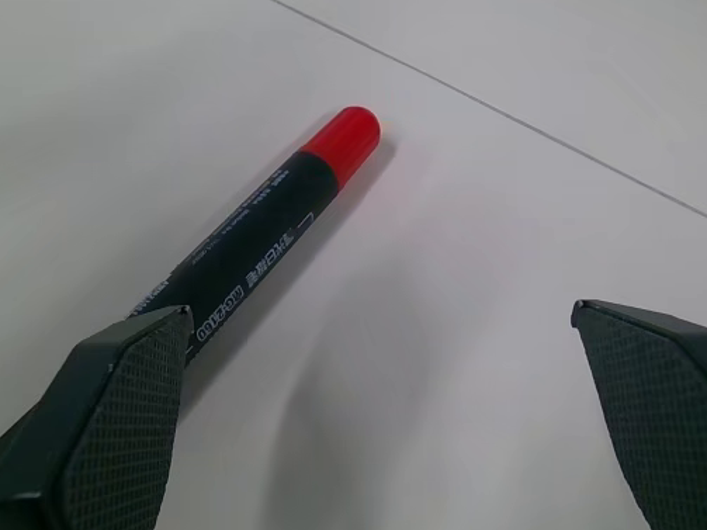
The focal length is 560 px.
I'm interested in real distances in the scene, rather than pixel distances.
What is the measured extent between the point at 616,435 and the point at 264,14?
0.21 m

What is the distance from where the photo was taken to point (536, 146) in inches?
8.29

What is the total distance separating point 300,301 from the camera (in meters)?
0.15

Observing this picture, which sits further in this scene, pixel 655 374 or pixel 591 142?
pixel 591 142

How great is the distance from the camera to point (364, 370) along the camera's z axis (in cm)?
14.4

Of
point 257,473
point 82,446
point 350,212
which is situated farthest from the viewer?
point 350,212

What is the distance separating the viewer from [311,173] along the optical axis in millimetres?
158

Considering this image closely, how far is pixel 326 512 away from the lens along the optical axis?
0.400 ft

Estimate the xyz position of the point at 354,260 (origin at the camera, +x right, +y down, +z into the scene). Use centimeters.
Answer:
(0.0, -0.1, 16.4)

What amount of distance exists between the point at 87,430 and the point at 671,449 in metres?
0.07

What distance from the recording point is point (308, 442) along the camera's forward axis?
13.0 cm

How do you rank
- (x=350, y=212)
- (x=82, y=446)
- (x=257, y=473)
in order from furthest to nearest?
(x=350, y=212) → (x=257, y=473) → (x=82, y=446)

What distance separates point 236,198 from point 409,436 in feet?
0.29

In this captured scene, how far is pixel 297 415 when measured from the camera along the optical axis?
0.440 ft

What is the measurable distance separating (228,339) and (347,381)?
33 millimetres

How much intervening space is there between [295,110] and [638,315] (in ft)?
0.47

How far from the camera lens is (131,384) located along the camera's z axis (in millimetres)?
71

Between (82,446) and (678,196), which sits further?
(678,196)

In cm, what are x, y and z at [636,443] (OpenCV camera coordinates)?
(4.2, 2.7, 8.2)

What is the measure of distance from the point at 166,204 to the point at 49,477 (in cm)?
12.1

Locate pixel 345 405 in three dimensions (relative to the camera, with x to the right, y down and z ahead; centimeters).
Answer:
(-0.2, 3.5, 13.7)

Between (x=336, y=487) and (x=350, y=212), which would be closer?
(x=336, y=487)

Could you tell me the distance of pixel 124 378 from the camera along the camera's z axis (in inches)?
2.74
